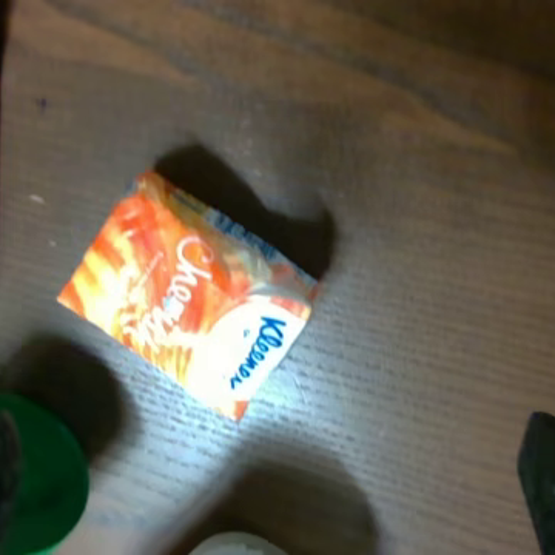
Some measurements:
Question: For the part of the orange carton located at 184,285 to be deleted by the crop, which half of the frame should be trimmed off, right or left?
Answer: left

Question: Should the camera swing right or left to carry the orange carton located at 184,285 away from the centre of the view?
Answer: right

